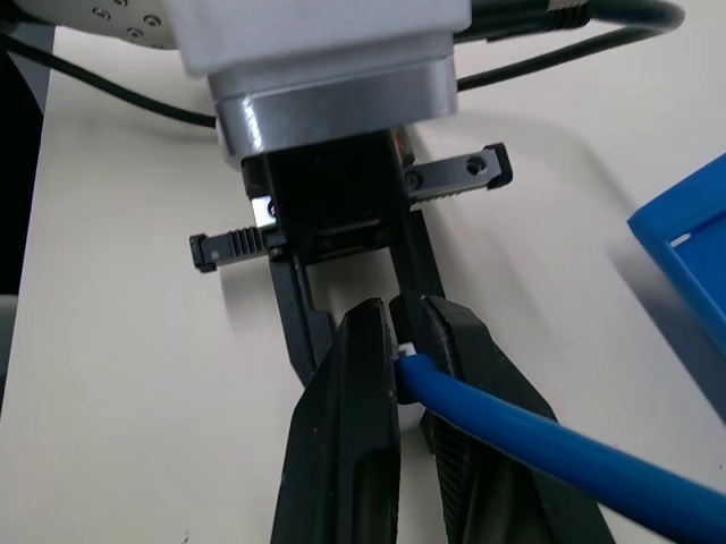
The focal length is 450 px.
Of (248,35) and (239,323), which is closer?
(248,35)

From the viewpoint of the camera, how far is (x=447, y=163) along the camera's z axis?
0.430ft

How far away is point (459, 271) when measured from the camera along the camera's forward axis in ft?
0.58

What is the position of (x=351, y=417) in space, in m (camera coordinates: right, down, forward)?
(-0.001, 0.020, 0.063)

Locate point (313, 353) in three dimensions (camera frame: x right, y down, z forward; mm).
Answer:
(-12, 23, 126)

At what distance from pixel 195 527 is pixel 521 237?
15.7cm

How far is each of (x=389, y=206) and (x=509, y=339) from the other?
79 mm

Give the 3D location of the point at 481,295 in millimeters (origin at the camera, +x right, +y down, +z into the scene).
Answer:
(48, 9, 173)

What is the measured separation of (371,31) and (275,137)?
0.02 meters

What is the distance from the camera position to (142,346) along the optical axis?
163 millimetres

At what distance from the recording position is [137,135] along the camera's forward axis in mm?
203

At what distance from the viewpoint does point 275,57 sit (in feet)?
0.22

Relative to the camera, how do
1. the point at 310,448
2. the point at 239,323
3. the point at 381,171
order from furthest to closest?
the point at 239,323 > the point at 381,171 > the point at 310,448

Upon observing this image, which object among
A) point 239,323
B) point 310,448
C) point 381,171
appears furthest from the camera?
point 239,323

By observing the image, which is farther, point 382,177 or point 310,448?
point 382,177

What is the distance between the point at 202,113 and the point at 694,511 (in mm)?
209

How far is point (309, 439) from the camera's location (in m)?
0.06

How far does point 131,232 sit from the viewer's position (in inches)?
7.26

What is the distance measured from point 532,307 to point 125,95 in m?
0.19

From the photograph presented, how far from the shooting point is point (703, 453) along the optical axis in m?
0.15

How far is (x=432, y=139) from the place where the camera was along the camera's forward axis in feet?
0.65

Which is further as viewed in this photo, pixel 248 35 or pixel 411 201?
pixel 411 201

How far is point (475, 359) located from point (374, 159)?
0.213ft
